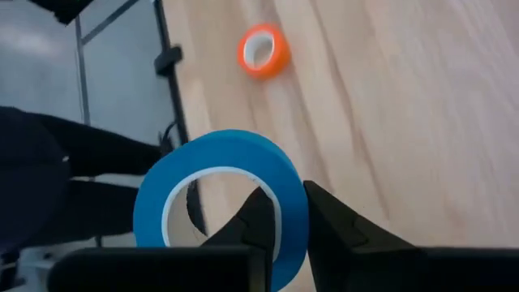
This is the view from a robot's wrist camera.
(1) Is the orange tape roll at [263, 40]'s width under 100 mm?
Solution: Yes.
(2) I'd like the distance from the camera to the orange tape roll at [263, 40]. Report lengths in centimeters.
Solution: I'd estimate 31.6 cm.
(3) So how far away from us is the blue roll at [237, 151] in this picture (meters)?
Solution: About 0.089 m.
